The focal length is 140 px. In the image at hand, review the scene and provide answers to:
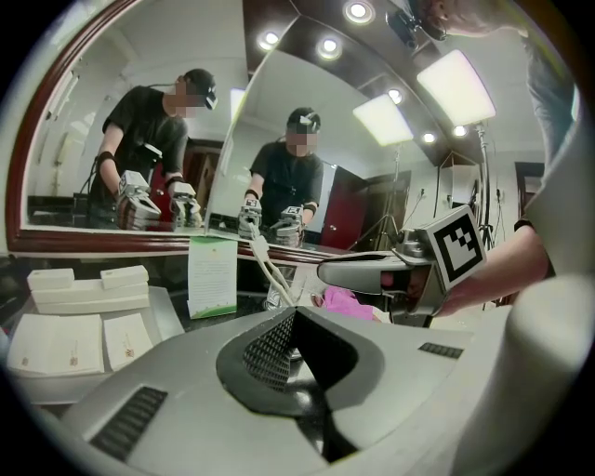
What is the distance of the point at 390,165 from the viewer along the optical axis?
1662 millimetres

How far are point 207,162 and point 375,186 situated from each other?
8.807ft

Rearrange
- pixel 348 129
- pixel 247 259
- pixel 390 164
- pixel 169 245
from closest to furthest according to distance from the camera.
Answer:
pixel 169 245, pixel 247 259, pixel 348 129, pixel 390 164

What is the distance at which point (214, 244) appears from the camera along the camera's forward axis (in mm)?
243

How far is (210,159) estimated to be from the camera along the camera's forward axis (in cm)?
187.0

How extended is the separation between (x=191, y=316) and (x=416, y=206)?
6.427 feet

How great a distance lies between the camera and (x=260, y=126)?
1.51m

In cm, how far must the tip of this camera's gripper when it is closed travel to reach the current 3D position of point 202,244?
21.3

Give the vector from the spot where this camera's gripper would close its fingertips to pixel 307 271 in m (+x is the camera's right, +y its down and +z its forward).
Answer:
(0.028, 0.049, 0.273)

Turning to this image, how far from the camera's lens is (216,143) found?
6.004ft

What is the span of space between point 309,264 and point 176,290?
1.080 feet

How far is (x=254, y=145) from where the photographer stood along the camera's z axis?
1.54 metres

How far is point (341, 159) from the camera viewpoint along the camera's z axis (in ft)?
6.24

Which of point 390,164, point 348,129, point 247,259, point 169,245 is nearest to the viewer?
point 169,245

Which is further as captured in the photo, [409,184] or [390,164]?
[390,164]

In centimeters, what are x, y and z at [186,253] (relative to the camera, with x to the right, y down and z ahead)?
(-21.9, 3.7, 24.4)

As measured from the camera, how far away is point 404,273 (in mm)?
123

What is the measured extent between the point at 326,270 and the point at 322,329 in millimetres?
101

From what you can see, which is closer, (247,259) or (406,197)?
(247,259)

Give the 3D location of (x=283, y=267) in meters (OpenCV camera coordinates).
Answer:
(-0.027, 0.077, 0.333)

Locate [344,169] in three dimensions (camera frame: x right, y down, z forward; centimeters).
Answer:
(72.9, -95.8, 186.7)

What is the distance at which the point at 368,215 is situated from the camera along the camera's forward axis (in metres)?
2.07

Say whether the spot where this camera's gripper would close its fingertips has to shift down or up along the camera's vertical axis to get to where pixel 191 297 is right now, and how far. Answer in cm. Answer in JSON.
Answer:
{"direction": "down", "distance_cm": 5.5}

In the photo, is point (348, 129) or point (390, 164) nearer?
point (348, 129)

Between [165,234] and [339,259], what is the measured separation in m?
0.30

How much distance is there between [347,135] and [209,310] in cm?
195.6

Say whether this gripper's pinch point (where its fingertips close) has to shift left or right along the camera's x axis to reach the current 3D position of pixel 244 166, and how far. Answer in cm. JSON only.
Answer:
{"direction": "left", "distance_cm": 61.1}
